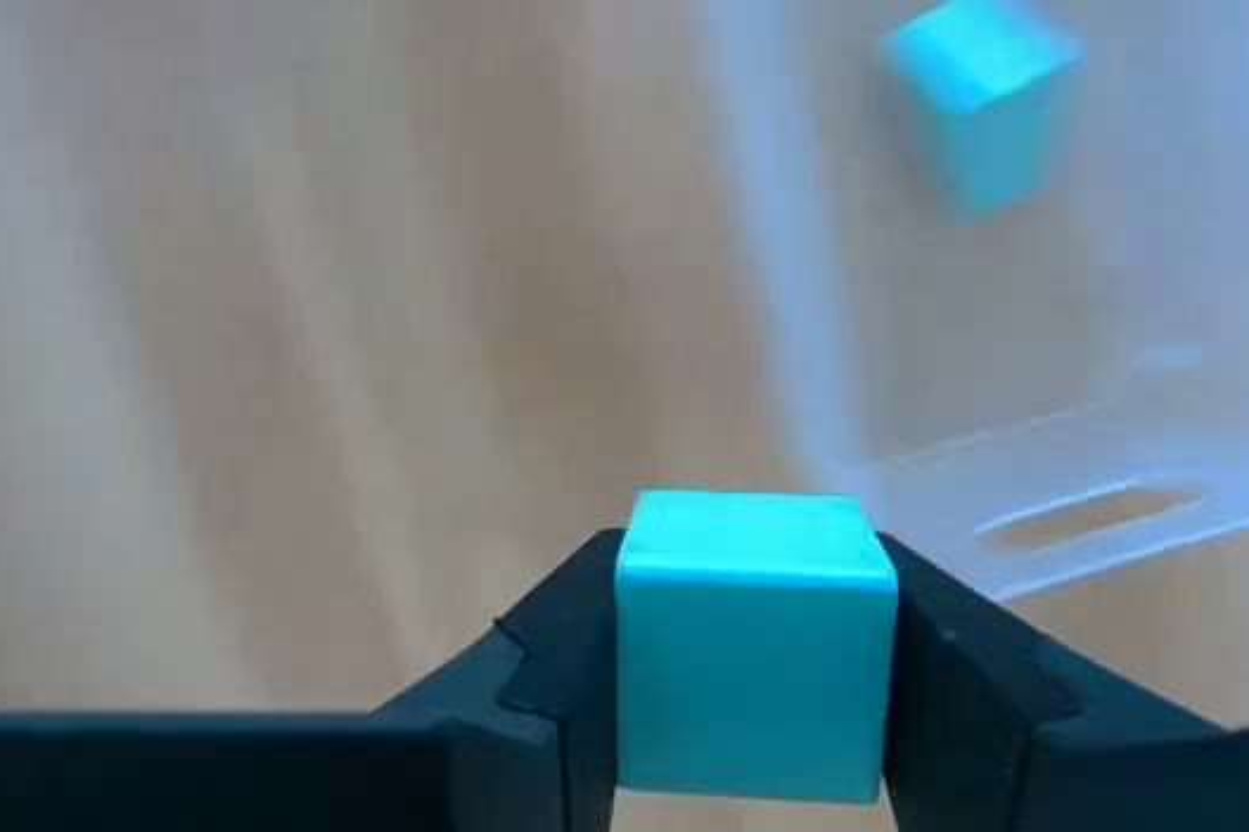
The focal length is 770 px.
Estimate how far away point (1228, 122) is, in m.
0.245
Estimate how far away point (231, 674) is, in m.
0.237
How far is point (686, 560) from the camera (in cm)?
8.3
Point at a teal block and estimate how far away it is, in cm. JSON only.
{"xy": [757, 577], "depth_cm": 8.1}
